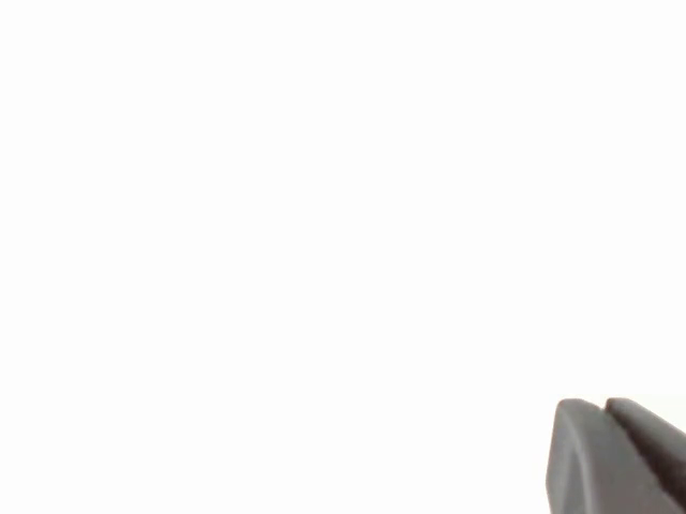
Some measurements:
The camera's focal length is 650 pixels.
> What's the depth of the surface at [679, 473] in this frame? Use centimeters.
Its depth is about 9.1 cm.
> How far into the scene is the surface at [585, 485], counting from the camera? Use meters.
Roughly 0.094 m from the viewpoint.
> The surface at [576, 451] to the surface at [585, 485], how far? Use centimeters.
Close to 0.8 cm.
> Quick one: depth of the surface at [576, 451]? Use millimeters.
Roughly 101 mm from the viewpoint.
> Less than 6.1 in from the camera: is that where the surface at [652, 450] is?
Yep.
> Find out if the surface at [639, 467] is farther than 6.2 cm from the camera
Yep.
